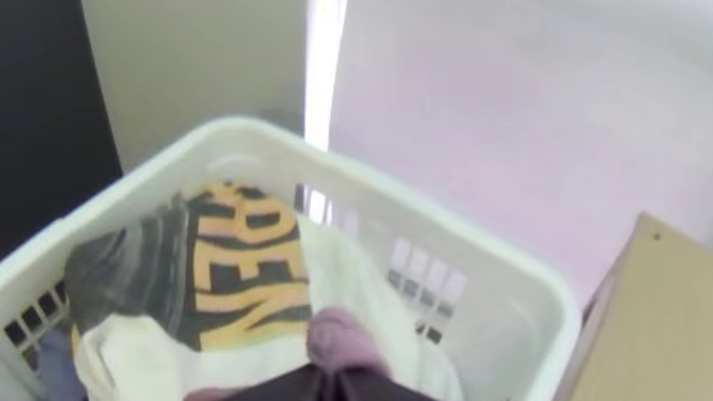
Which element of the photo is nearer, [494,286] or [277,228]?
[494,286]

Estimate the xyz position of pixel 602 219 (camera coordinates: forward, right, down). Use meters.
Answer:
(0.583, 0.294, 0.019)

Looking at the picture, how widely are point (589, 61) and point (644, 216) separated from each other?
16.4cm

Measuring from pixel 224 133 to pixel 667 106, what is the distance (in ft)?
1.51

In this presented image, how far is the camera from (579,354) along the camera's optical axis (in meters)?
0.38

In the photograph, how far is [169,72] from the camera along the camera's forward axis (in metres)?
0.85

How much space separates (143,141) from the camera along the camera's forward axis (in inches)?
40.60

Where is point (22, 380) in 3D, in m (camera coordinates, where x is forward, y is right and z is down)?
(0.401, -0.312, 0.164)

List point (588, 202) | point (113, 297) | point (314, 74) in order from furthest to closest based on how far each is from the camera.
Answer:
point (314, 74) > point (588, 202) > point (113, 297)

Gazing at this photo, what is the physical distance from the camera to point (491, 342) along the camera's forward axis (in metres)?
0.47

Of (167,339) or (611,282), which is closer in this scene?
(167,339)

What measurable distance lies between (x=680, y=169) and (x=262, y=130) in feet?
1.47

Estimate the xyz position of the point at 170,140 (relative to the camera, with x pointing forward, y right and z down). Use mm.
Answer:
(967, -355, -120)

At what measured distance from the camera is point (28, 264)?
37.8cm

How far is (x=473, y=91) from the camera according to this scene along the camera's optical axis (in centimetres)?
58.5

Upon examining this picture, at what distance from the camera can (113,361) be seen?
33.0cm

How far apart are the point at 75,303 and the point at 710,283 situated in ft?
1.80

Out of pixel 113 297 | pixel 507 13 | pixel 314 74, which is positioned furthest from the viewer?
pixel 314 74

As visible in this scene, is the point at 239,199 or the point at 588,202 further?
the point at 588,202

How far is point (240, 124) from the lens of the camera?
0.54 m

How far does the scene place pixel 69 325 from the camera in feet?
1.43

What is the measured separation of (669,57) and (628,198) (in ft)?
0.58

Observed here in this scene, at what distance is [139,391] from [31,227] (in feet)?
2.92
